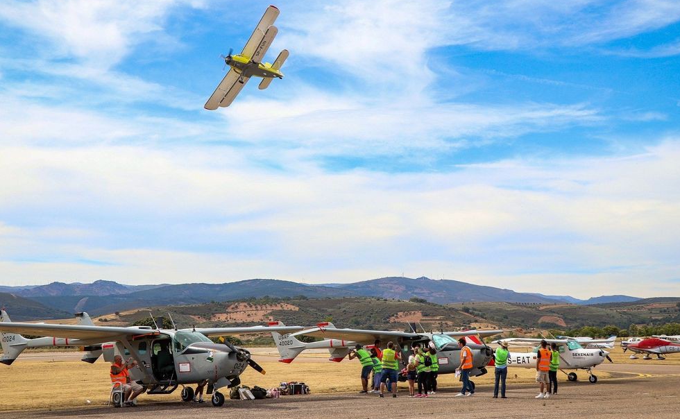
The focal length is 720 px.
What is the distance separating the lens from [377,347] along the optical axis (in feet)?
81.2

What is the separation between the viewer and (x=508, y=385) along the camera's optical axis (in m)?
27.4

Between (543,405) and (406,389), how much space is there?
820cm

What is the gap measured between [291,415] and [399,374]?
33.4ft

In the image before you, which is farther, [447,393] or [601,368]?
[601,368]

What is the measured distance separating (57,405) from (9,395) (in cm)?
438

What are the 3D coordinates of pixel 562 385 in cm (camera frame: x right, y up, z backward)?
(828, -655, -2710)

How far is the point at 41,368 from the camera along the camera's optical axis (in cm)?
3943

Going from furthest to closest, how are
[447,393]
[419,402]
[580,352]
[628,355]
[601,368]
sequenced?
[628,355], [601,368], [580,352], [447,393], [419,402]

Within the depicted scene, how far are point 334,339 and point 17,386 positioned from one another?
1266 centimetres

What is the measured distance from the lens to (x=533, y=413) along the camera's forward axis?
651 inches

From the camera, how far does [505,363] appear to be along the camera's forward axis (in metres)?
21.6

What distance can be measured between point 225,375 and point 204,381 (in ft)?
2.31

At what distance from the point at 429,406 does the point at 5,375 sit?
2388cm

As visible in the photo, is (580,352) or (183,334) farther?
(580,352)

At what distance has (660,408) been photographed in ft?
55.1

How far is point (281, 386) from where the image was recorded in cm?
2407

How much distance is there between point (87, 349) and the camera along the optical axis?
22.0 meters

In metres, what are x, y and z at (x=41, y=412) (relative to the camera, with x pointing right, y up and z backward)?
(-7.77, -5.29, -18.70)

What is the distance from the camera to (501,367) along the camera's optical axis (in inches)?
846

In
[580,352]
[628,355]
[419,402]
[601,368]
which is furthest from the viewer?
[628,355]

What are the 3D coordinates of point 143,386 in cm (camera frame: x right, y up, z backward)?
(-566, -510, -2076)

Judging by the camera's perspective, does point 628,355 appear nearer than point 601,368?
No
